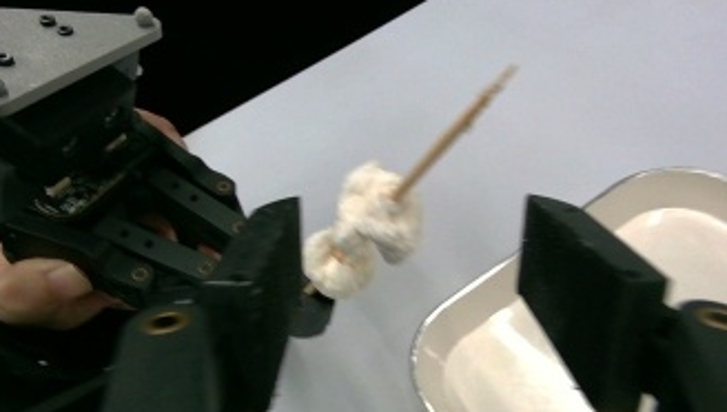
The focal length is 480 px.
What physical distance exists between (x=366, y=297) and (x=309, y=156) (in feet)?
0.49

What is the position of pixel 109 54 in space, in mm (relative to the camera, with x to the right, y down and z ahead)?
(-86, -51, 163)

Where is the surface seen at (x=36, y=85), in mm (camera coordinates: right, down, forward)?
(-102, -38, 150)

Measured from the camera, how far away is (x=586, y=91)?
0.29 m

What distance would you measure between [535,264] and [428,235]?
0.533 ft

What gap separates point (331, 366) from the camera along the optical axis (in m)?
0.22

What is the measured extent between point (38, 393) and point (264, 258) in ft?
0.78

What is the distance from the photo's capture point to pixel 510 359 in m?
0.19

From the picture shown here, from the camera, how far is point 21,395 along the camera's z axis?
9.57 inches

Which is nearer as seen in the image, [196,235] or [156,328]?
[156,328]

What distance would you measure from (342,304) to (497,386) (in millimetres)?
90

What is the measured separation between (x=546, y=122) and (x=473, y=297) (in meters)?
0.14

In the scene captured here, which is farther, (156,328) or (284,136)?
(284,136)

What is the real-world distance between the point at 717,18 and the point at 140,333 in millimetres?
365

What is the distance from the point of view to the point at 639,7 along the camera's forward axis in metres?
0.33

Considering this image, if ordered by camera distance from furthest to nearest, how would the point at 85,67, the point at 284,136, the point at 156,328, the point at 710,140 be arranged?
the point at 284,136 → the point at 710,140 → the point at 85,67 → the point at 156,328

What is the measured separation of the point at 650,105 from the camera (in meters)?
0.26

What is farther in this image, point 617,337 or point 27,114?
point 27,114

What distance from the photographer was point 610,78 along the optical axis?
0.957 ft

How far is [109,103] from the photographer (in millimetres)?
175

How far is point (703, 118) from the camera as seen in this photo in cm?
24.2

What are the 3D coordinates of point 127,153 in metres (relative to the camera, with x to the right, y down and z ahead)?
(-0.095, -0.021, 0.195)

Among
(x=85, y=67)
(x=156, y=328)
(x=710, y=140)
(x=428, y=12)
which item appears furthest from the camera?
(x=428, y=12)
